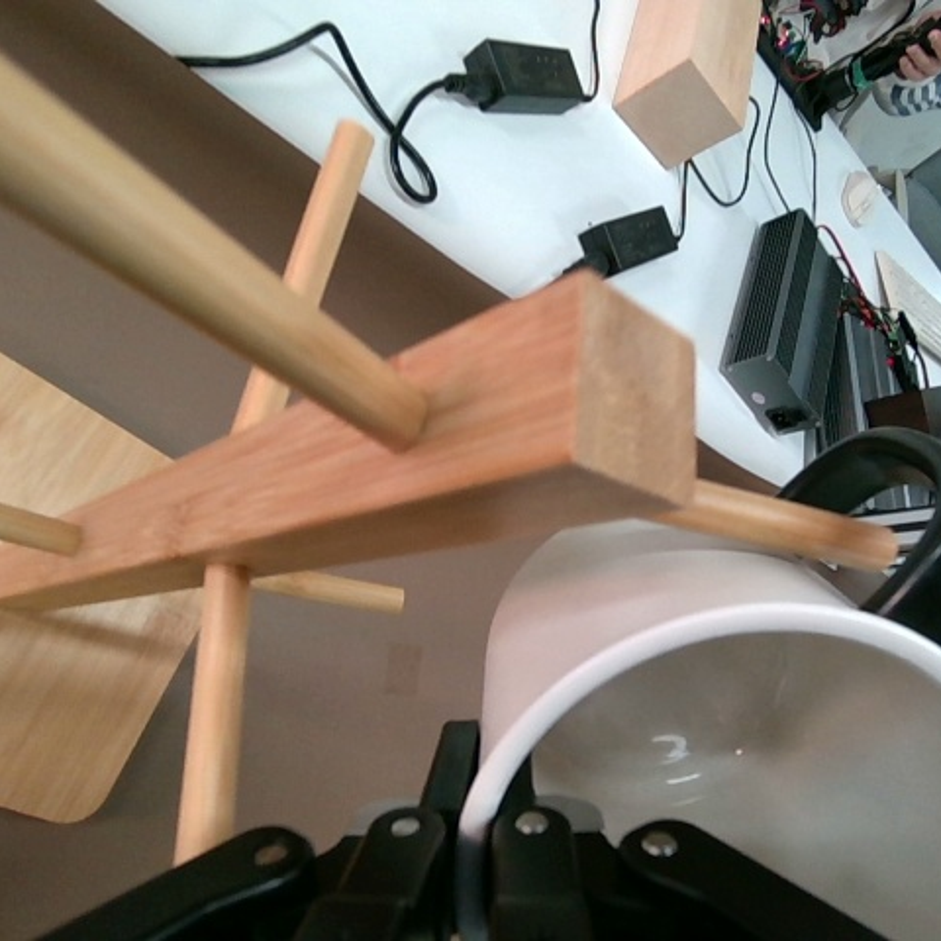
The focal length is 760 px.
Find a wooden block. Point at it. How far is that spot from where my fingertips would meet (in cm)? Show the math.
Where the fingertips would meet: at (487, 766), depth ≈ 16.4 cm
Wooden block: at (683, 87), depth ≈ 70.4 cm
Ahead = object depth − fingertip depth = 70.4 − 16.4 = 54.0 cm
Right of the fingertips ≈ 14.8 cm
Down from the fingertips ≈ -42.8 cm
Total distance = √(ahead² + right² + down²) = √(54.0² + 14.8² + (-42.8)²) = 70.5 cm
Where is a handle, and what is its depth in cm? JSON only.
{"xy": [936, 593], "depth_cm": 11.9}
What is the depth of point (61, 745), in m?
0.321
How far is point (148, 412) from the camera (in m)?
0.376
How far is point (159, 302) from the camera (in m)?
0.074
